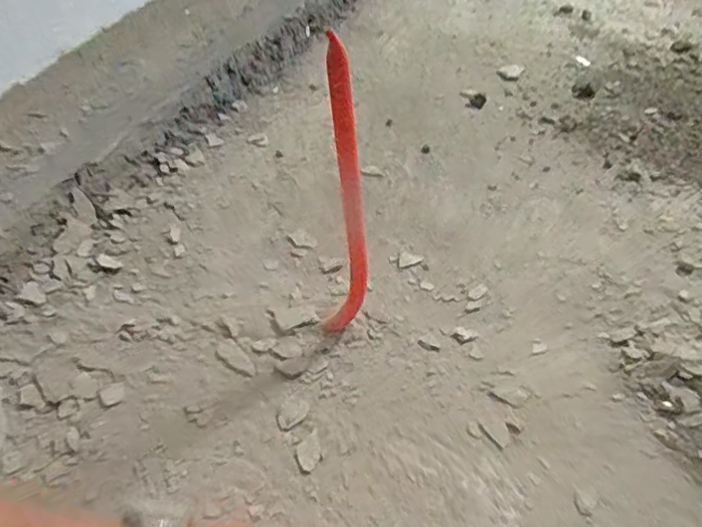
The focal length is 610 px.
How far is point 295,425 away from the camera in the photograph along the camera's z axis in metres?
0.644

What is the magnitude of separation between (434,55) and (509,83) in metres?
0.174

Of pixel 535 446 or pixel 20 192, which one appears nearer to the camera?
pixel 535 446

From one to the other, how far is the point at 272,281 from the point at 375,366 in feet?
0.588

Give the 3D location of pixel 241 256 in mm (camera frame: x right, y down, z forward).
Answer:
(-150, -10, 834)

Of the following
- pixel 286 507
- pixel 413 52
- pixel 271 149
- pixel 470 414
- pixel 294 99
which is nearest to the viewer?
pixel 286 507

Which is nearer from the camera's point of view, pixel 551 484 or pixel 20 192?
pixel 551 484

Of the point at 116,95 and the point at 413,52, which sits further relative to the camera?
the point at 413,52

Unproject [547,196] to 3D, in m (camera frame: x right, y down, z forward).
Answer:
(0.300, -0.102, 0.931)

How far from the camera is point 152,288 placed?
0.772 meters

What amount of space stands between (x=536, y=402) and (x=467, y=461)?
0.363ft

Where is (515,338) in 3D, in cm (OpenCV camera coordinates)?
(19.9, 9.1, 73.6)

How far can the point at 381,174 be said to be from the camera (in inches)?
37.85

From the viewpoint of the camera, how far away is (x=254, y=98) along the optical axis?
1.122m

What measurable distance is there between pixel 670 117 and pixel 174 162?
0.858 meters

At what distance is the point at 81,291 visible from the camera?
2.503ft

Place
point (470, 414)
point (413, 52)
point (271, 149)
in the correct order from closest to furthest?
point (470, 414) → point (271, 149) → point (413, 52)

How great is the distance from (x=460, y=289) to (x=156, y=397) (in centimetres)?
39.1

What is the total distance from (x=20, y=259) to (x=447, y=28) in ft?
3.263

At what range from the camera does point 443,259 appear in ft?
2.734

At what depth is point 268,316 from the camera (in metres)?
0.744

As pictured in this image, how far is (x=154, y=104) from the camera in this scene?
987 mm

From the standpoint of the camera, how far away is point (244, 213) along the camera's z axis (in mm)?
898
